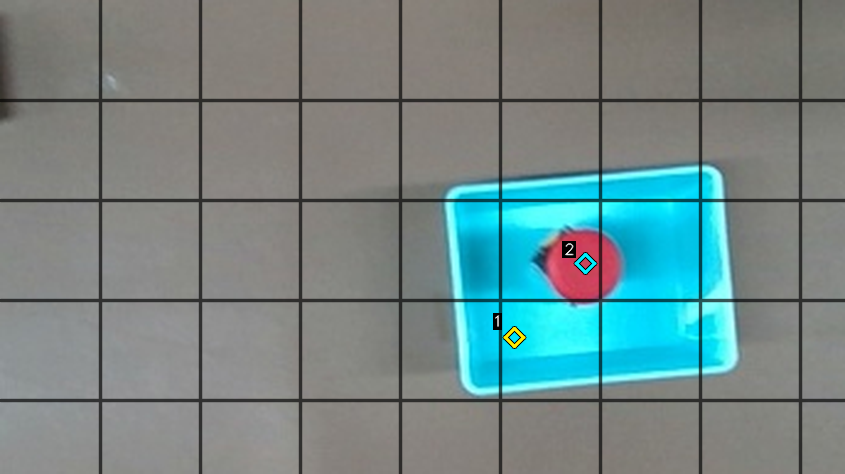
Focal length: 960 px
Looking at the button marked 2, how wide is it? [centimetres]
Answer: 3.9 centimeters
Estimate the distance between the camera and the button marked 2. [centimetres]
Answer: 48.8 centimeters
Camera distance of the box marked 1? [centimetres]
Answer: 56.7 centimeters
